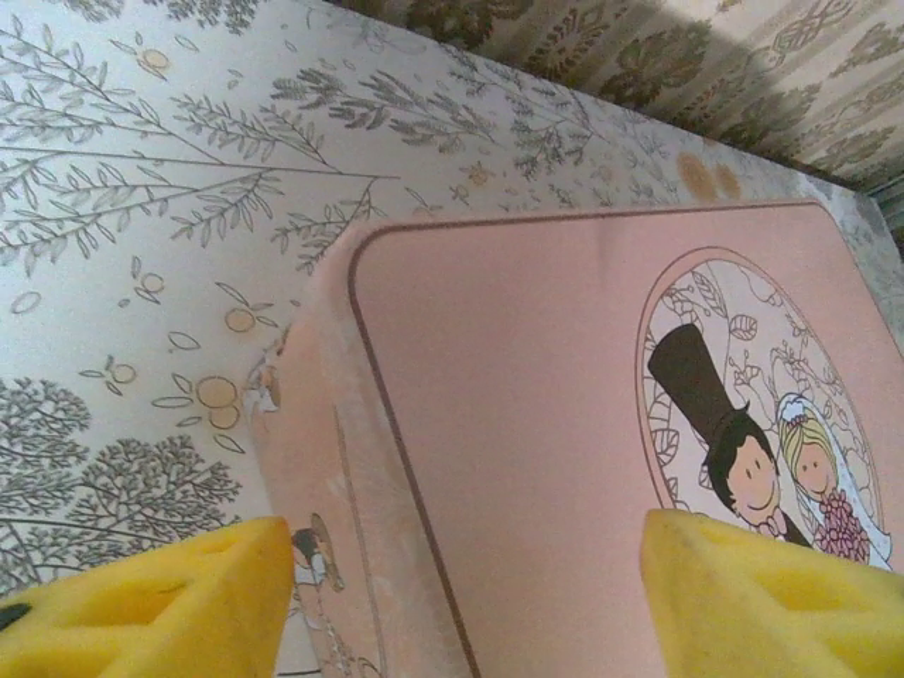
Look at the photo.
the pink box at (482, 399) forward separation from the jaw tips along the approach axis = 22 millimetres.
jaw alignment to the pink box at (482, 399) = 3 millimetres to the right, 15 millimetres up.
